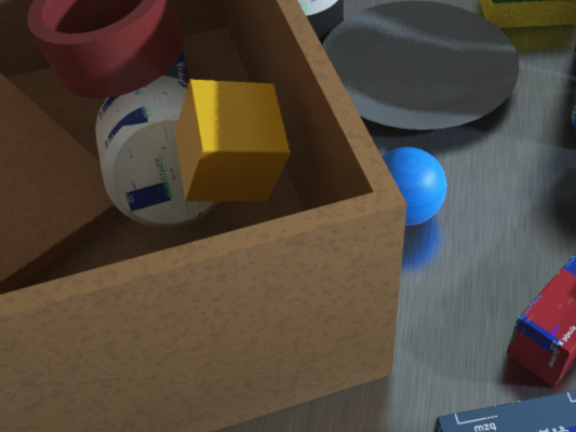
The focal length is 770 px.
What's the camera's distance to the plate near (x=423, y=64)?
I'd say 67.7 centimeters.
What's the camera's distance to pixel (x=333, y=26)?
I'd say 69.9 centimeters.
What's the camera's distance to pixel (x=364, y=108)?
I'd say 63.2 centimeters.
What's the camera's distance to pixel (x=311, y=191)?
I'd say 52.8 centimeters.
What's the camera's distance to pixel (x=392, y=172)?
I'd say 53.2 centimeters.
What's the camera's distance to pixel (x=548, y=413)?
I'd say 39.1 centimeters.
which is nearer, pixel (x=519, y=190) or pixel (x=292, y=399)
I'd say pixel (x=292, y=399).
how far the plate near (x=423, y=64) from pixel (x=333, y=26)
Somewhere around 9.0 centimeters.
